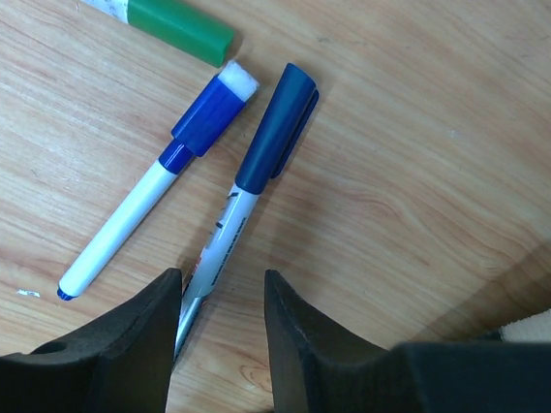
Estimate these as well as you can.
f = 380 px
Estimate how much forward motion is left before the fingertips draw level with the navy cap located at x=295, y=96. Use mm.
25 mm

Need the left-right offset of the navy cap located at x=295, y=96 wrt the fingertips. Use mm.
Right by 24 mm

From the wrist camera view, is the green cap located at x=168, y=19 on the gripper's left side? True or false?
True

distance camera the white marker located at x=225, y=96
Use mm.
115 mm

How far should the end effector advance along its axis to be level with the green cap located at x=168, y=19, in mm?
34 mm

